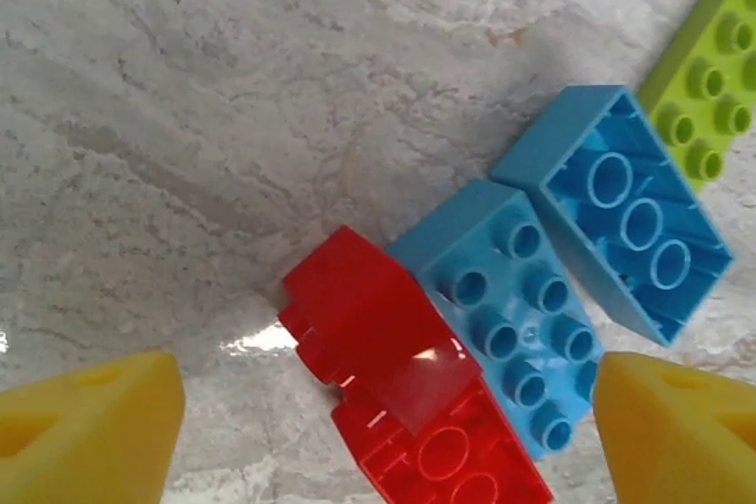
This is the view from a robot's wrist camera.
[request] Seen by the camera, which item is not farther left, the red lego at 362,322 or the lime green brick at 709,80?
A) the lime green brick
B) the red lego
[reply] A) the lime green brick
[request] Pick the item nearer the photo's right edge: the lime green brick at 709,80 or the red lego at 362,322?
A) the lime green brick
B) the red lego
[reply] A) the lime green brick
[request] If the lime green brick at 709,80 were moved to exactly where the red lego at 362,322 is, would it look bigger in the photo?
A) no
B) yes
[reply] B) yes
